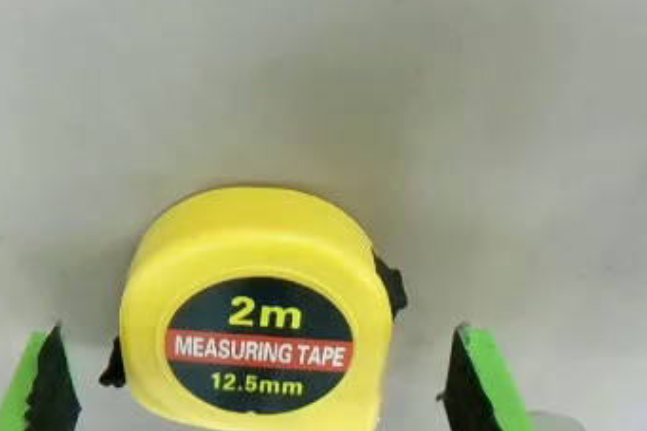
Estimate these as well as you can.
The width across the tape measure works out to 2 in.
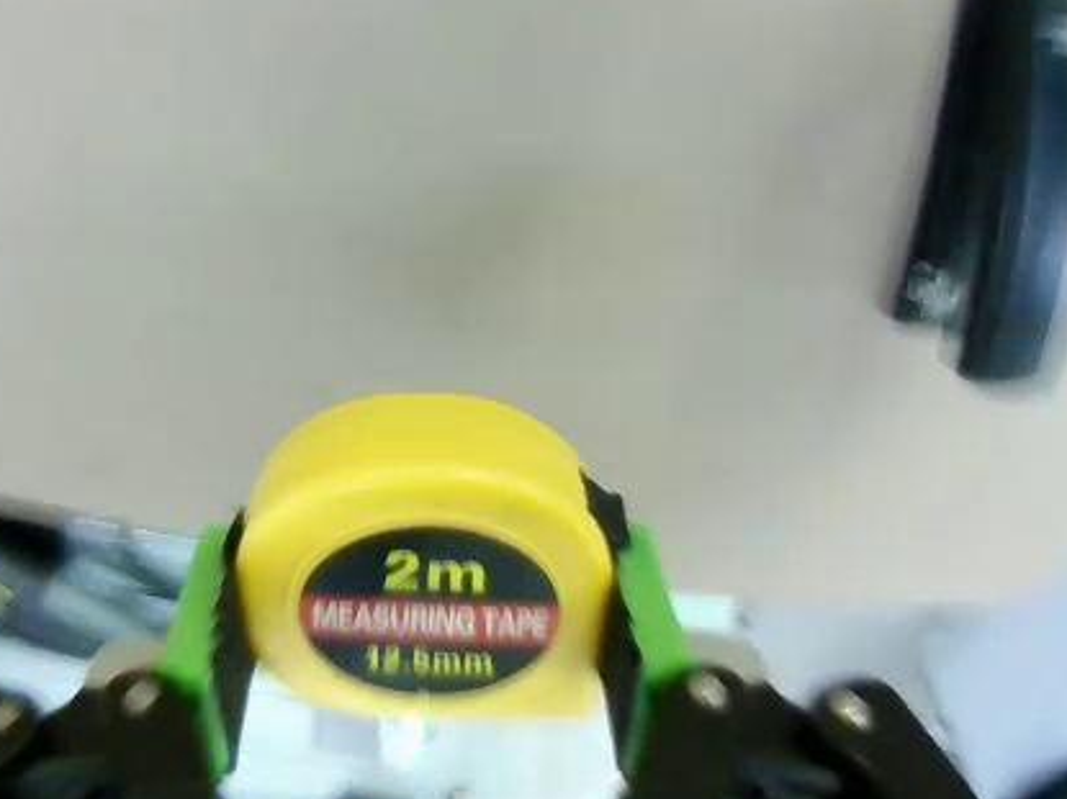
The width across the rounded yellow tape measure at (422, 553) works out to 2 in.
